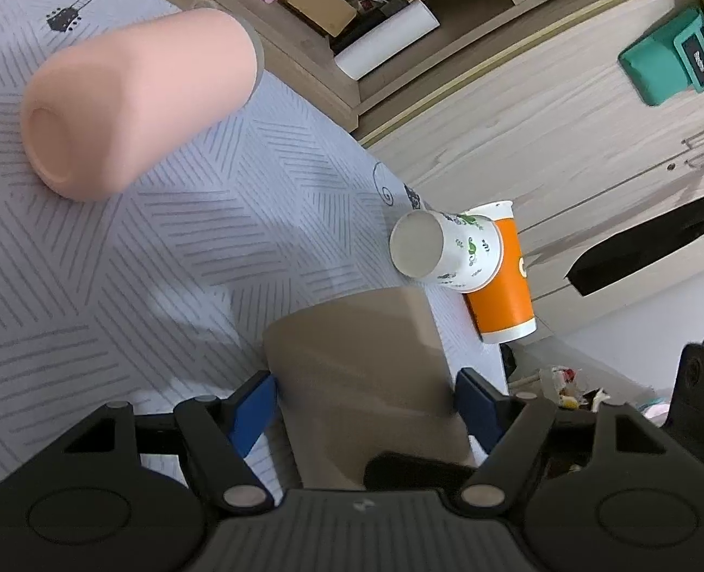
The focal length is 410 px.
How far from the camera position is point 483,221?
331 mm

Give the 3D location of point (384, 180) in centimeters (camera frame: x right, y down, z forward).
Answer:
(2.9, -9.5, 35.7)

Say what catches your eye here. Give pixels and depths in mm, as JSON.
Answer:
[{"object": "tan cup", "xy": [362, 373], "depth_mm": 136}]

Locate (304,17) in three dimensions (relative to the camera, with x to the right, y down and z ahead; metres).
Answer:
(-0.082, -0.453, 0.576)

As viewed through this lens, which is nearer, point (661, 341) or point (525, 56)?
point (525, 56)

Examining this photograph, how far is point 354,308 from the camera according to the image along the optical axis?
0.141 meters

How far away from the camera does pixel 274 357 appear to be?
0.502 ft

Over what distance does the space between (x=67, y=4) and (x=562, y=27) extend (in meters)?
0.566

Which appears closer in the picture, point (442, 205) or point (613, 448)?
point (613, 448)

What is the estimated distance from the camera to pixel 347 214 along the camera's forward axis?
29.1 cm

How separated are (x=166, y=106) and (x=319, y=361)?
4.25 inches

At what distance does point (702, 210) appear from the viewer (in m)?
0.584

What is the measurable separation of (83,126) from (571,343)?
5.137 ft

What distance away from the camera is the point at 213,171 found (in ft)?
0.657

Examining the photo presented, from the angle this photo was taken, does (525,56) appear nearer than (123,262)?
No

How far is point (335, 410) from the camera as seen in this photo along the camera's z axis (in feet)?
0.448

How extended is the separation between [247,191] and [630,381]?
4.729ft

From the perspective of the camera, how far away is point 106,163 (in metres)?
0.114
